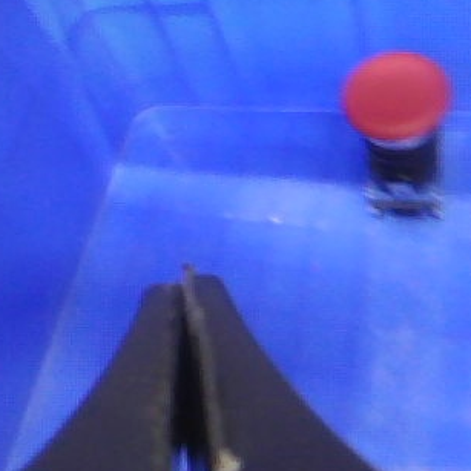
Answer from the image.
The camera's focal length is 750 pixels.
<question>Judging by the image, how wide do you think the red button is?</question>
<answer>About 38mm, judging by the image.</answer>
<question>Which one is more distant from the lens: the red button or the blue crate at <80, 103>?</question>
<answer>It's the blue crate.</answer>
